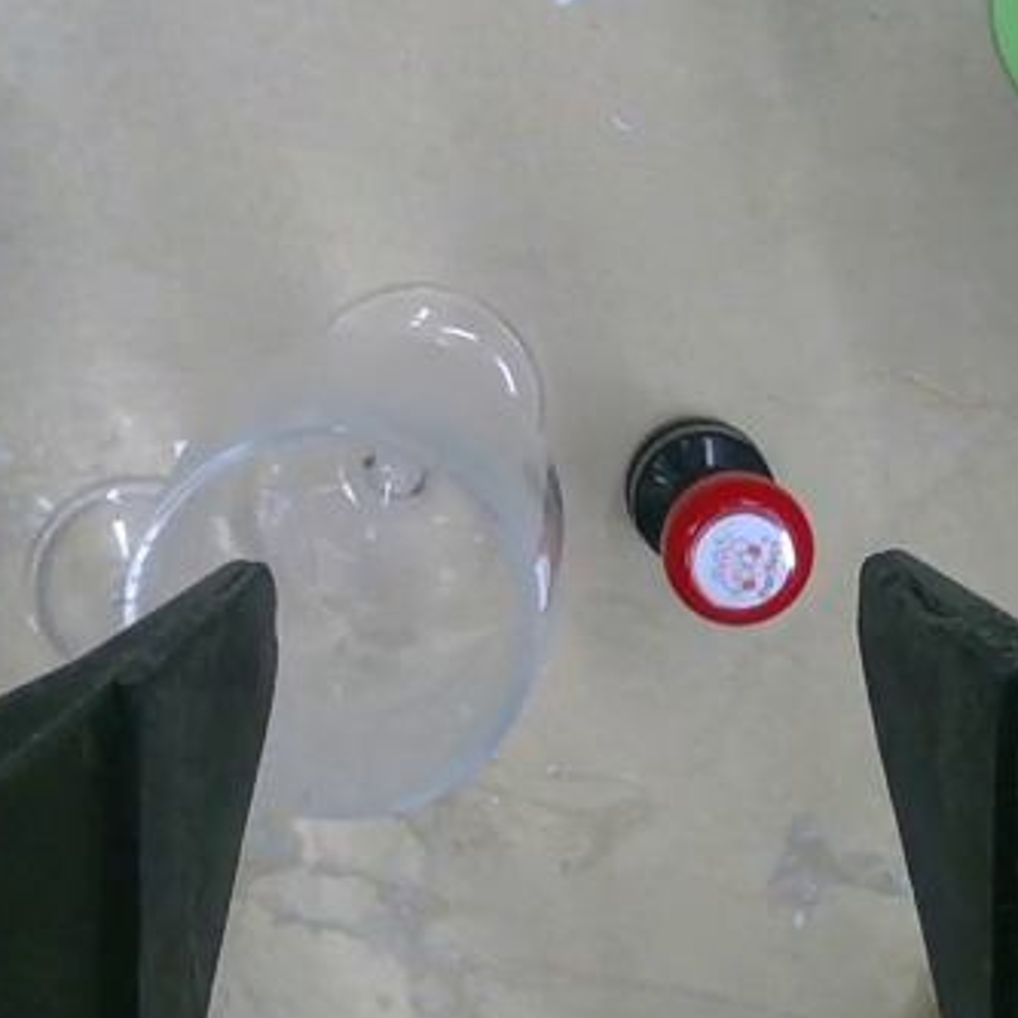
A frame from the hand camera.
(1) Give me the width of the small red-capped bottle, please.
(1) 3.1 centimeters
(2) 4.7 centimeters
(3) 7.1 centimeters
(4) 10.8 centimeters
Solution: 1
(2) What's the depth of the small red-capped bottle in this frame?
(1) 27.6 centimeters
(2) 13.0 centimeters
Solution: 1
